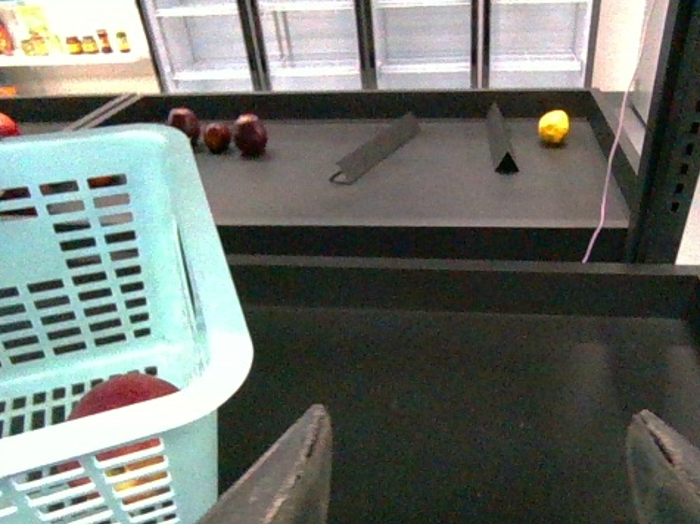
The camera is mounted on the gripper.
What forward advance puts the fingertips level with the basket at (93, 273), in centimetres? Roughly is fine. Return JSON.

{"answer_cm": 32}

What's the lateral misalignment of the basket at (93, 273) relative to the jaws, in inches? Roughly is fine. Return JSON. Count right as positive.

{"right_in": -11}

